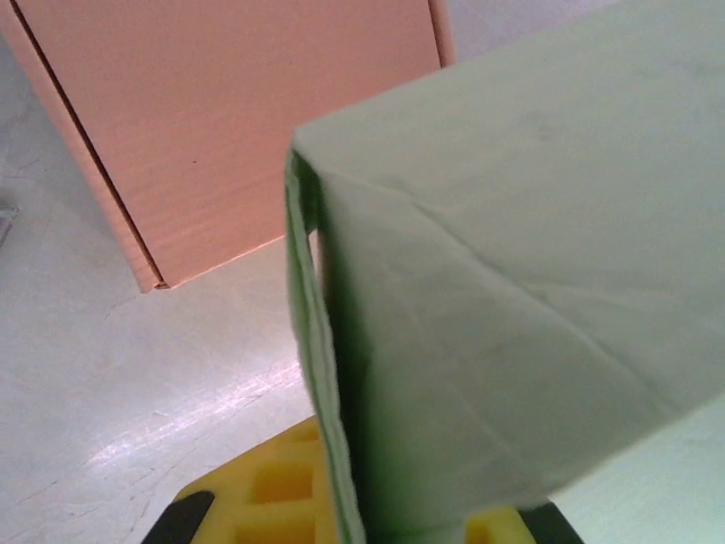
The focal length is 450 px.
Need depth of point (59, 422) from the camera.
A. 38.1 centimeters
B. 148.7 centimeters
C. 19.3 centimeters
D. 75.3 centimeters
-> C
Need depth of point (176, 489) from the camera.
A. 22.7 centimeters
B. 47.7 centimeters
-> A
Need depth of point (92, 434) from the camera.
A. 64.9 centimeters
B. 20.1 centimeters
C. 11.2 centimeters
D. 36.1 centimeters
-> B
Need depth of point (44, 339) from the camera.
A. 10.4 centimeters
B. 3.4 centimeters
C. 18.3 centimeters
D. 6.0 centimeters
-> C
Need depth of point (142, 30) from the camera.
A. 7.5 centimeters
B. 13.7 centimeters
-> B
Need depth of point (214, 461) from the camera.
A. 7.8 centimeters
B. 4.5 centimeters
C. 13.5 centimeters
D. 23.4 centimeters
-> D
